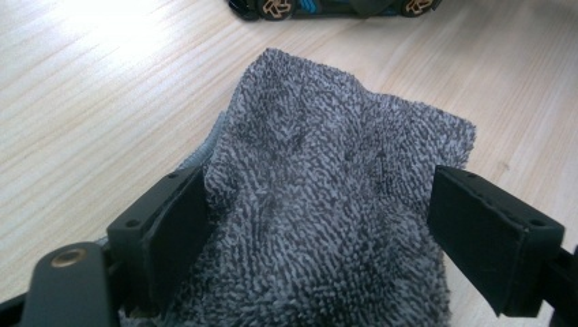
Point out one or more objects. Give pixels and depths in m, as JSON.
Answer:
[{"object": "grey terry cloth", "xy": [321, 205], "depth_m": 0.090}]

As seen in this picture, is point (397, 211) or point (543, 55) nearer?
point (397, 211)

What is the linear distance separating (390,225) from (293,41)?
4.89 inches

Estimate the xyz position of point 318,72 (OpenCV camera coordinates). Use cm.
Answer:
(1.3, -3.8, 12.3)

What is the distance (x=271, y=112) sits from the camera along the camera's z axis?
11.3 cm

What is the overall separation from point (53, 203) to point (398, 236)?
13.5cm

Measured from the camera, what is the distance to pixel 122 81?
0.496ft

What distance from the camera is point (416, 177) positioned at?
10.4cm

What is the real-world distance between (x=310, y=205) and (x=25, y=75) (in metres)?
0.16

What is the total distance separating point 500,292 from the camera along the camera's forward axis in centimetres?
6.5

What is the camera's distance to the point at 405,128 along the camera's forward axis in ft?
0.37

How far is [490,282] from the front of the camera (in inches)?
2.68

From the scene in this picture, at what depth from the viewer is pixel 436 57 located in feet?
0.58

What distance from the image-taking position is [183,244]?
7.5 cm

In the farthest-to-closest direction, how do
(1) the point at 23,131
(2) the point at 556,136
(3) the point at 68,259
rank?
(2) the point at 556,136, (1) the point at 23,131, (3) the point at 68,259

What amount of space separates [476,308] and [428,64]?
0.424 ft

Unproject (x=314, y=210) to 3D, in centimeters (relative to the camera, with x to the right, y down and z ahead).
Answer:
(0.8, 1.4, 8.9)

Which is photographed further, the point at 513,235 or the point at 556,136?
the point at 556,136
